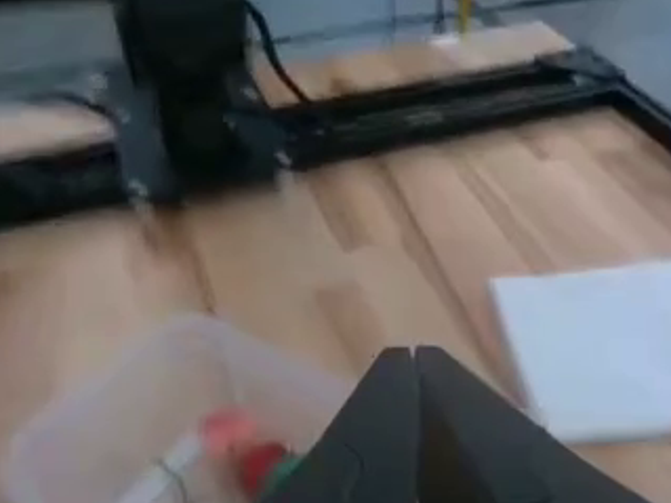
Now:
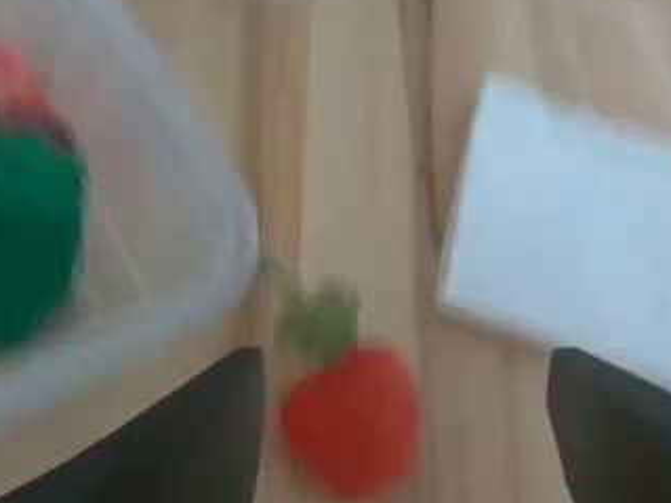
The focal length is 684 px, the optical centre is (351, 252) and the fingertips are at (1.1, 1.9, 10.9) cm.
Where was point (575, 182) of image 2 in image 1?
[585, 322]
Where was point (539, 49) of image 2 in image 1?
[511, 240]
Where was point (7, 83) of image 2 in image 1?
[234, 431]
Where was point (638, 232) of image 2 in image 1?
[641, 334]
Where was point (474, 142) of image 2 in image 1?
[511, 329]
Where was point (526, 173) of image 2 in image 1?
[554, 332]
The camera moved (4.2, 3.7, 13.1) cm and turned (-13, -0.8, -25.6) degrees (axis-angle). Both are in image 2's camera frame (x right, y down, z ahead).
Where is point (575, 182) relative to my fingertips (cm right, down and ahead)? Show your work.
Same point in image 1: (585, 322)
Lens distortion: small
With the camera's turn undone = (585, 322) rotated by (13, 0.8, 25.6) degrees = (573, 267)
Parallax in y = 267 − 182 = 85 px
Pixels from centre = 267 − 252 = 15 px
Depth = (focal length × move down − pixels from centre × move ahead) / parallax = (684 × 3.7 − 15 × 13.1) / 85 = (2530.8 − 196.5) / 85 = 2334.3 / 85 = 27.5 cm
Right of the camera = (x − centre x) × depth / focal length = (575 − 351) × 27.5 / 684 = 9.0 cm
Down from the camera = (y − centre y) × depth / focal length = (182 − 252) × 27.5 / 684 = -2.8 cm
Offset = (right, down, depth) − fingertips = (9.0, -2.8, 27.5) − (1.1, 1.9, 10.9) = (7.9, -4.7, 16.6) cm
Is that point where the fingertips would close? no
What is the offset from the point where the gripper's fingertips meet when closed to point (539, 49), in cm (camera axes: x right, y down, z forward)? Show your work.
Same point in image 1: (511, 240)
Lens distortion: small
With the camera's turn undone = (511, 240) rotated by (13, 0.8, 25.6) degrees = (548, 162)
Parallax in y = 162 − 49 = 113 px
Pixels from centre = 162 − 252 = -90 px
Depth = (focal length × move down − pixels from centre × move ahead) / parallax = (684 × 3.7 − (-90) × 13.1) / 113 = (2530.8 − (-1179)) / 113 = 3709.8 / 113 = 32.8 cm
Right of the camera = (x − centre x) × depth / focal length = (539 − 351) × 32.8 / 684 = 9.0 cm
Down from the camera = (y − centre y) × depth / focal length = (49 − 252) × 32.8 / 684 = -9.7 cm
Offset = (right, down, depth) − fingertips = (9.0, -9.7, 32.8) − (1.1, 1.9, 10.9) = (7.9, -11.6, 21.9) cm
Is that point where the fingertips would close? no
